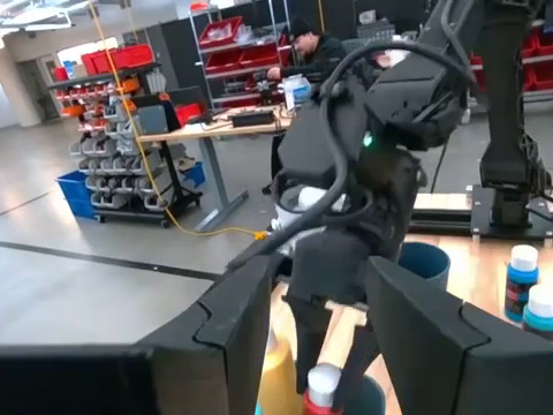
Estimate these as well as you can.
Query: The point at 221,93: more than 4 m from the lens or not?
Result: Yes.
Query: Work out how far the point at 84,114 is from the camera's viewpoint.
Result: 3.11 m.
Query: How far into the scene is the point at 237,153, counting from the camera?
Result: 4.69 m.
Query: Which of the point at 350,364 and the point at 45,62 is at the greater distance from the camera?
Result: The point at 45,62.
